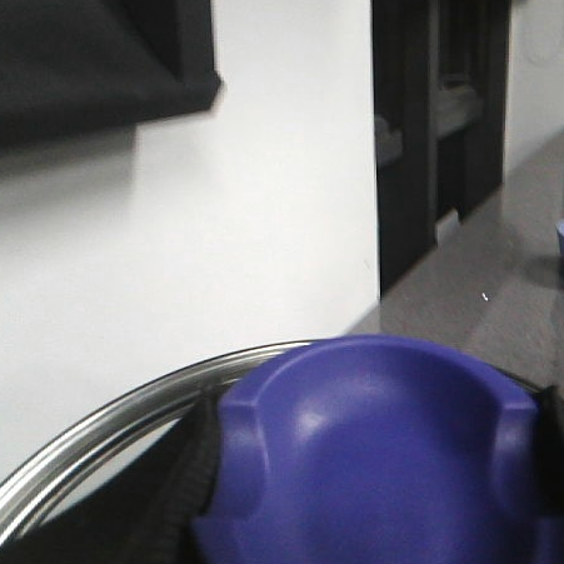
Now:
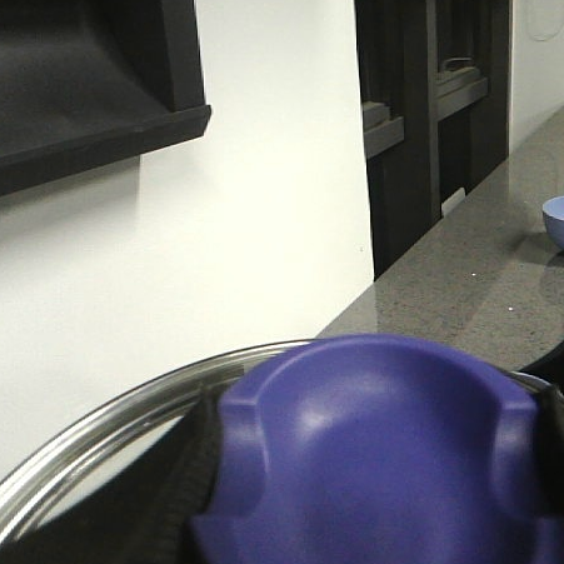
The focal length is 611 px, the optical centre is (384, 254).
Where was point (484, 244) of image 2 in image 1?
[493, 264]
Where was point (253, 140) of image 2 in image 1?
[262, 131]
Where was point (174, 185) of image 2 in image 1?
[172, 174]
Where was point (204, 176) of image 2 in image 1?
[206, 167]
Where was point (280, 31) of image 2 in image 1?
[299, 13]
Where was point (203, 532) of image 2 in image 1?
on the gripper
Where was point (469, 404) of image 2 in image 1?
on the gripper
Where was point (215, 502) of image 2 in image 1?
on the gripper
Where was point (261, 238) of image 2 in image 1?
[264, 242]
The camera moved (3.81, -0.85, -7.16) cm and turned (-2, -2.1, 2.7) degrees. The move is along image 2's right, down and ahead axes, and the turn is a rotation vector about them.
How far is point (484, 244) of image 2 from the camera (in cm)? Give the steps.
In image 1: (493, 264)
Lens distortion: small
Corrected for the turn = (493, 264) rotated by (2, 2.1, -2.7) degrees = (516, 237)
Shift in x = 516 − 484 = 32 px
Pixels from centre = 516 − 384 = 132 px
Depth = (focal length × move right − pixels from centre × move ahead) / shift = (611 × 3.81 − 132 × (-7.16)) / 32 = (2327.91 − (-945.12)) / 32 = 3273.03 / 32 = 102.3 cm
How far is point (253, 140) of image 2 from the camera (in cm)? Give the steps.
In image 1: (262, 131)
Lens distortion: small
Corrected for the turn = (262, 131) rotated by (2, 2.1, -2.7) degrees = (278, 115)
Shift in x = 278 − 253 = 25 px
Pixels from centre = 278 − 384 = -106 px
Depth = (focal length × move right − pixels from centre × move ahead) / shift = (611 × 3.81 − (-106) × (-7.16)) / 25 = (2327.91 − 758.96) / 25 = 1568.95 / 25 = 62.8 cm
